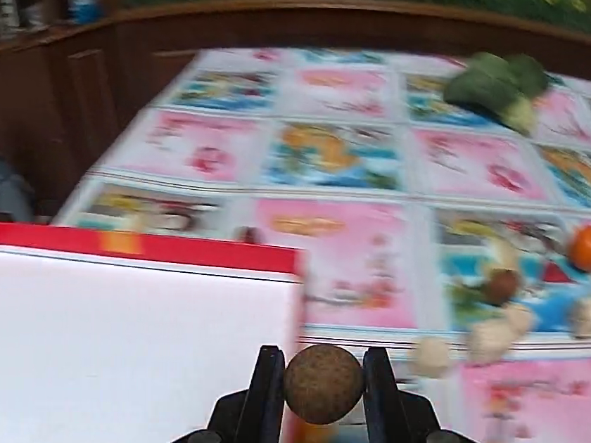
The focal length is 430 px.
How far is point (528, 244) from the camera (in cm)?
32.6
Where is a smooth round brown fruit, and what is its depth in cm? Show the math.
Location: (326, 375)
Edges: (296, 356), (350, 410)
Apparent size = sqrt((350 - 296)^2 + (410 - 356)^2) = 76 px
Actual size: about 2.0 cm
Depth = focal length * actual size / apparent size = 430 * 2.0 / 76 = 11.3 cm
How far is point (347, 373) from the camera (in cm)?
11.0
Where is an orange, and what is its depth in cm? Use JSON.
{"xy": [587, 248], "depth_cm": 28.6}
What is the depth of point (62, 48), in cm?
112.8
